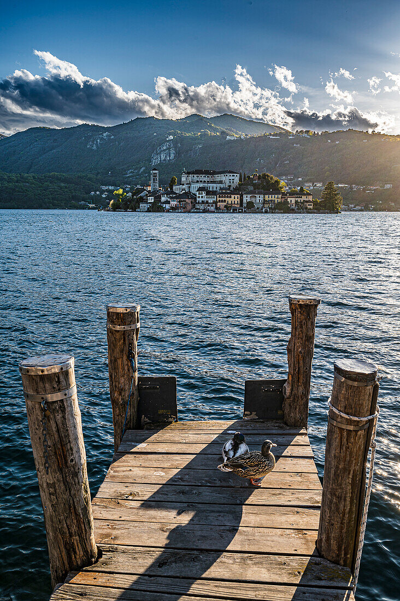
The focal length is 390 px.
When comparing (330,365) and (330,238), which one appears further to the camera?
(330,238)

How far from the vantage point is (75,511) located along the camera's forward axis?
144 inches

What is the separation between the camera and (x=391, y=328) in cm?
1867

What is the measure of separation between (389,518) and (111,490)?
5553 millimetres

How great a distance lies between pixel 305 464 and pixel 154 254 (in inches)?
1628

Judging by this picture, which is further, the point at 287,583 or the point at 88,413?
the point at 88,413

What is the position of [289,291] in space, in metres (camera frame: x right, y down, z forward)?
(6.02, -0.60, 26.06)

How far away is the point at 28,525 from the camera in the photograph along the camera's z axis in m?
7.36

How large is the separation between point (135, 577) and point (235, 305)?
62.9 feet

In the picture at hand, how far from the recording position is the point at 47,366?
3246mm

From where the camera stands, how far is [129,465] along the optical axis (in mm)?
5648

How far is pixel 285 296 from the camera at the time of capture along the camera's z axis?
24.7 metres

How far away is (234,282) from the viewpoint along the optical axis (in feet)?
95.4

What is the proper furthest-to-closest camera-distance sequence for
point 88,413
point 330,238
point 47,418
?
point 330,238 → point 88,413 → point 47,418

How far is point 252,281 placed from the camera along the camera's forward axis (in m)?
29.2

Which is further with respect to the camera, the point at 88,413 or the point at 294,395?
the point at 88,413

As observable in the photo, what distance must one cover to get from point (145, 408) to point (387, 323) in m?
16.3

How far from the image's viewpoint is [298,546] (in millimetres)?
4180

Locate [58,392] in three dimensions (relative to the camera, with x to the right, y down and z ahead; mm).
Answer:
(-1206, 778, 3307)

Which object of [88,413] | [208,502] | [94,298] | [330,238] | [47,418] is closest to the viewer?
[47,418]

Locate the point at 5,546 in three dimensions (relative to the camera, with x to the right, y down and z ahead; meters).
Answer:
(-3.45, 4.37, 6.90)

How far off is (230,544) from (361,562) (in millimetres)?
3660

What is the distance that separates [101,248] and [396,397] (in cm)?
4490
